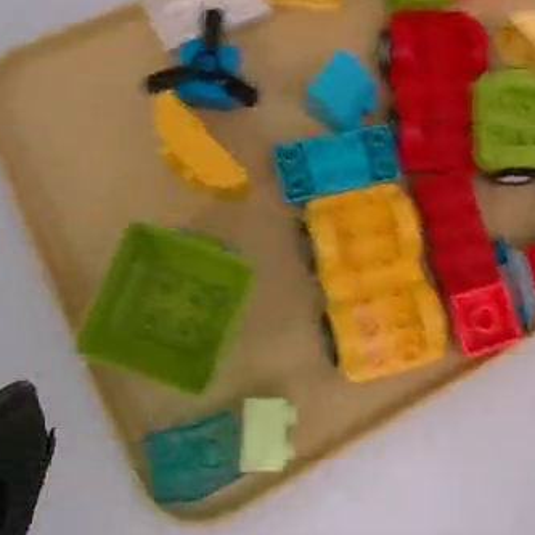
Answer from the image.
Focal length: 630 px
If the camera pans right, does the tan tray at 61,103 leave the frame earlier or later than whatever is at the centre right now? earlier
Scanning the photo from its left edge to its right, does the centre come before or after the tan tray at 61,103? after
